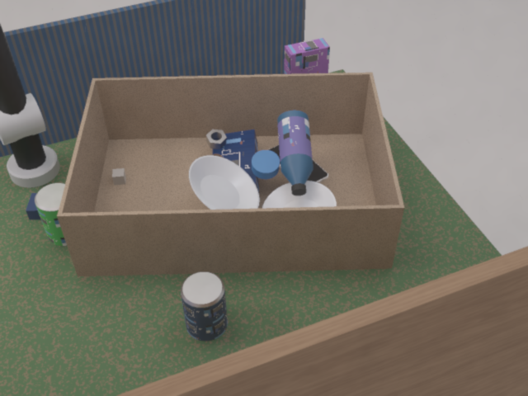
| depth excess of the plate at (223, 184) over the can at (205, 305) | 0.8 feet. |
| d(the cube at (119, 176), the cylinder at (265, 164)) | 1.0 feet. |
| the cube at (119, 176) range from camera | 4.7 feet. |
| depth to the cylinder at (265, 164) | 4.5 feet. |
| the spot at pixel (511, 156) camera range | 8.6 feet. |
